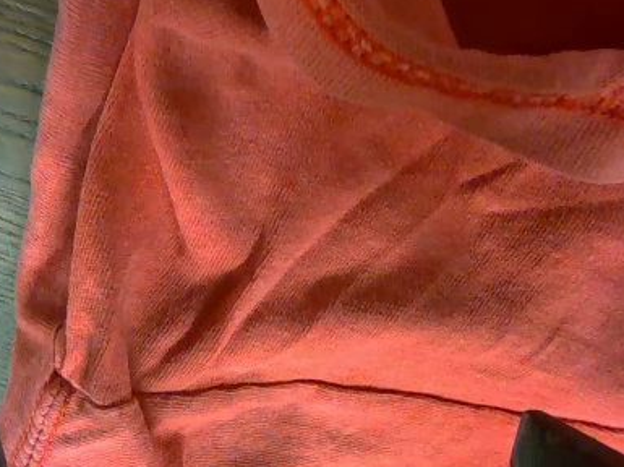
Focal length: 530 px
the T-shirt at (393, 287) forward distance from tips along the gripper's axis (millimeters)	28
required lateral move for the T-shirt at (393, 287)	right
